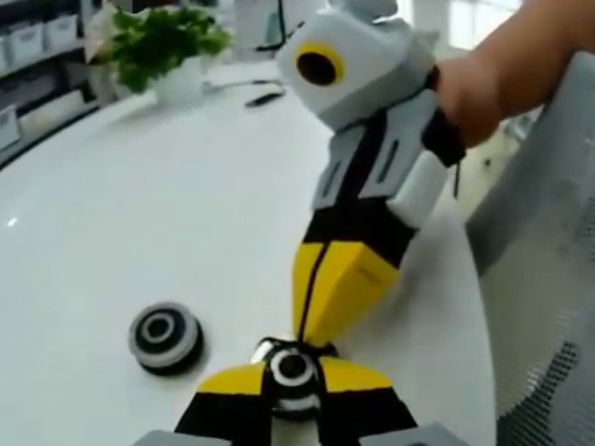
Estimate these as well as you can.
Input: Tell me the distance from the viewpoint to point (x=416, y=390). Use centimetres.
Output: Its depth is about 12.2 centimetres.
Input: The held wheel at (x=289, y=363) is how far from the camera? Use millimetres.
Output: The depth is 126 millimetres.
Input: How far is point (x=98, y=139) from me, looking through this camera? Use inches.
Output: Estimated at 21.9 inches.
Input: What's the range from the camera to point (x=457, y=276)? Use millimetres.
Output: That's 183 millimetres.
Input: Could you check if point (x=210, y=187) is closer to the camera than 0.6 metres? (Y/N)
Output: Y
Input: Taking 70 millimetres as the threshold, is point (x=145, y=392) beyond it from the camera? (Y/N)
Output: Y
